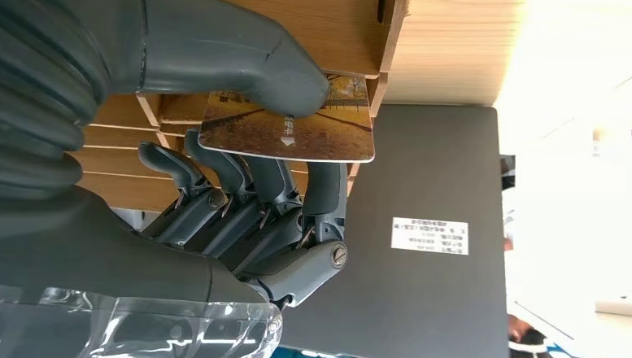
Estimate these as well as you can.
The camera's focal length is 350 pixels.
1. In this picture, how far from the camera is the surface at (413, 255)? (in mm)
307
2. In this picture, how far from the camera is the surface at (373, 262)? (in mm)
312
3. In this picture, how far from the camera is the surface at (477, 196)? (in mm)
318
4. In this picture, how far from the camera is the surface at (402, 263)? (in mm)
307
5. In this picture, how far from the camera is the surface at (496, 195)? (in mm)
314
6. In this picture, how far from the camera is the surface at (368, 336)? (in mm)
288
